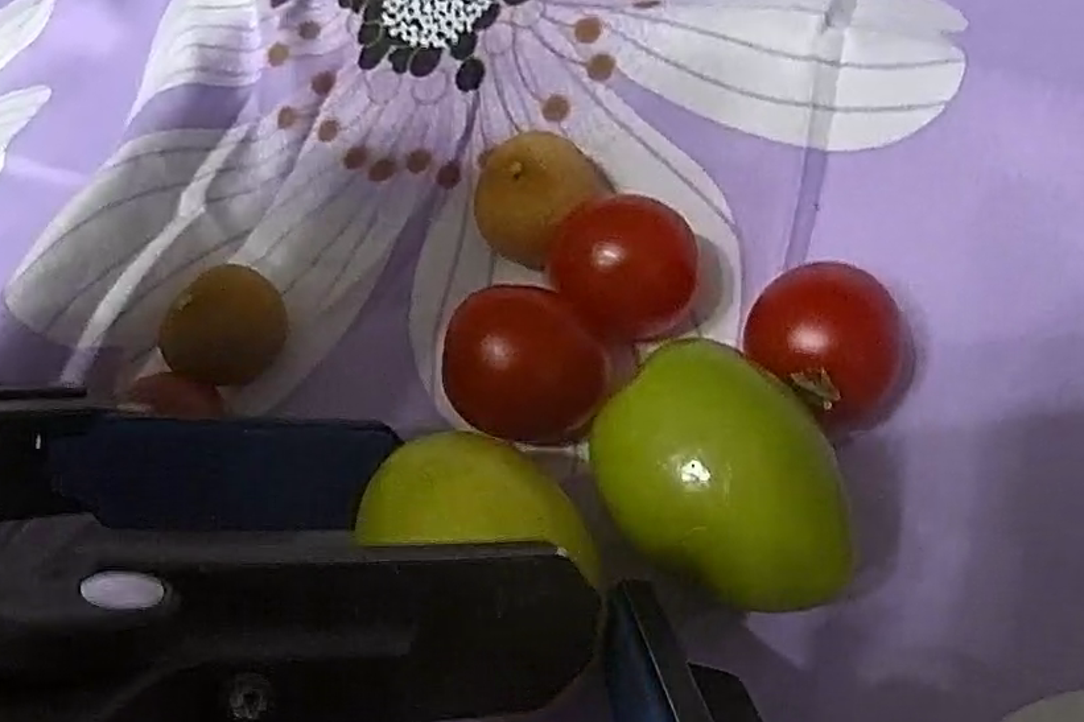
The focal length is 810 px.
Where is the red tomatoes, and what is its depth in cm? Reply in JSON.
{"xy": [622, 264], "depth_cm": 13.9}
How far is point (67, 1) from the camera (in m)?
0.300
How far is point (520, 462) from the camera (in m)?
0.119
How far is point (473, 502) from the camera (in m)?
0.111
